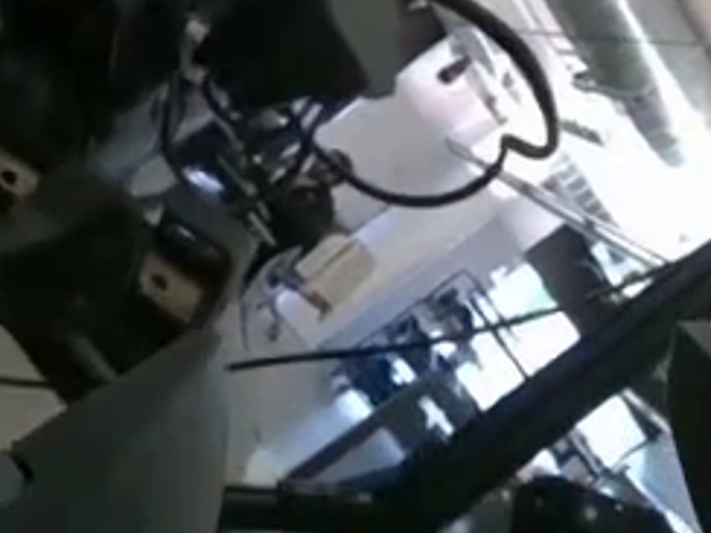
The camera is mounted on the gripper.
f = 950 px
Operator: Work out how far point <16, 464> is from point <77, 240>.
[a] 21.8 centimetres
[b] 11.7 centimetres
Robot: [a]
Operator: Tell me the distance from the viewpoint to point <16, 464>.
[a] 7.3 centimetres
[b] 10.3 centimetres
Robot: [a]
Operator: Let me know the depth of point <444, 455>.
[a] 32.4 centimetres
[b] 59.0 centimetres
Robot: [b]
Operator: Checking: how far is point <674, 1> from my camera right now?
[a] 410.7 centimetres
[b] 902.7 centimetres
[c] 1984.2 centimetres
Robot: [a]
